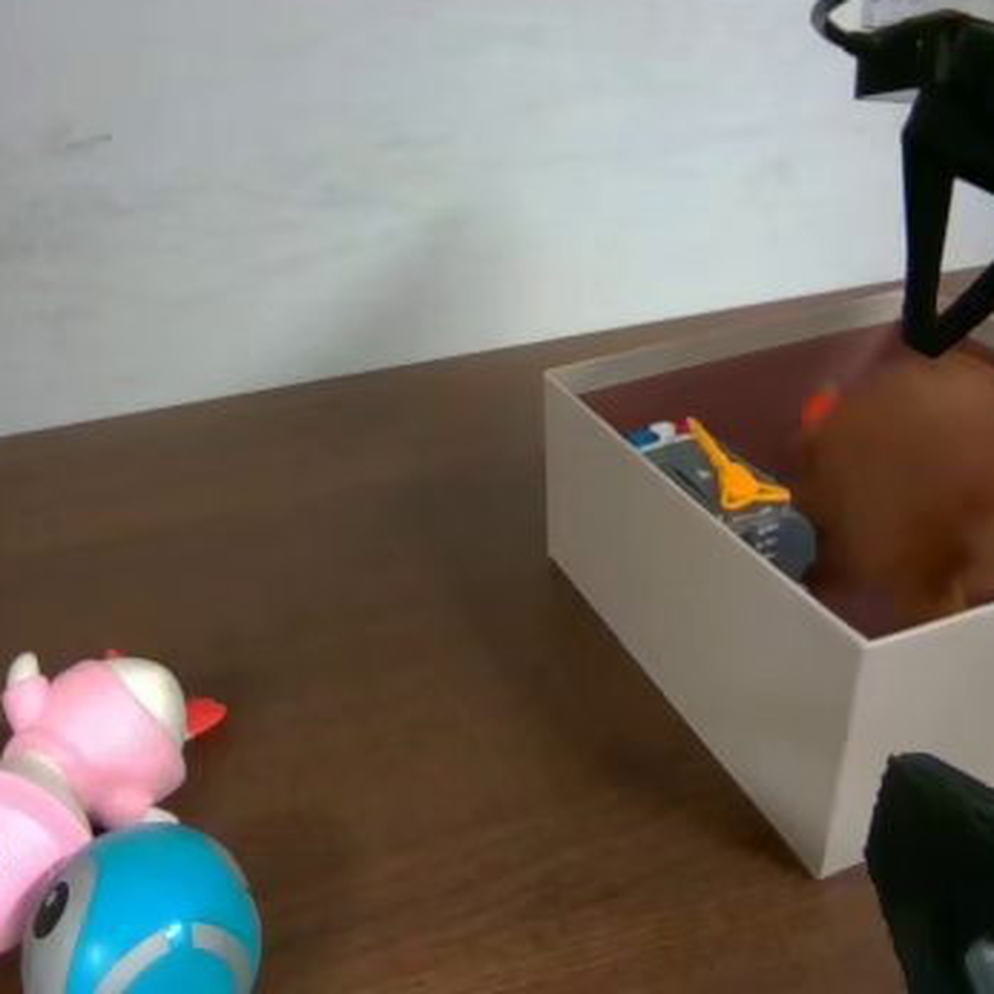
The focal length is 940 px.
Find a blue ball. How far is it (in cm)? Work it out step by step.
Position in the image: (142, 920)
Endpoints: (38, 909), (254, 909)
Span in the image = 254 - 38 = 216 px
Actual span ≈ 5.2 cm
Depth = focal length * actual span / span in the image = 940 * 5.2 / 216 = 22.6 cm
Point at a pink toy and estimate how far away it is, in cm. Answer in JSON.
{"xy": [104, 722], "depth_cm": 30.4}
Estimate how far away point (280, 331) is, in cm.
61.5
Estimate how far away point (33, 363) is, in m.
0.588
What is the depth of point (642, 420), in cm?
41.0
